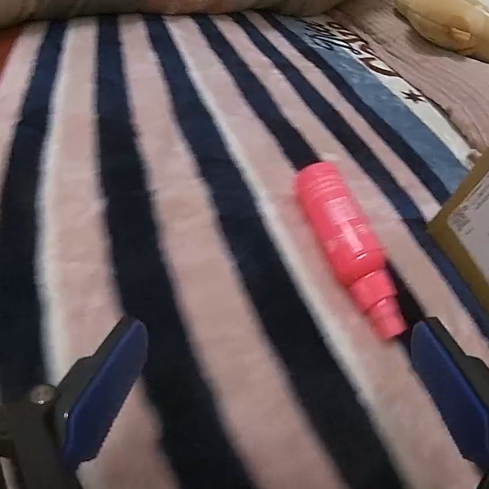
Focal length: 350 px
If a visual-servo error is the pink bottle at (353, 249)'s pixel position minus the tan plush toy's, does the x part of that error point right or left?
left
If this photo were flipped top to bottom, would the pink bottle at (353, 249) appear to the left or right of the tan plush toy?
left
In a camera frame with z pointing forward, is the z-offset from the pink bottle at (353, 249) to the tan plush toy positive or negative?
positive
Of the pink bottle at (353, 249) and the tan plush toy, is the tan plush toy the one that isn't nearer the camera?
yes
If the photo were flipped upside down, which of the pink bottle at (353, 249) or the tan plush toy would end up nearer the top edge?
the pink bottle
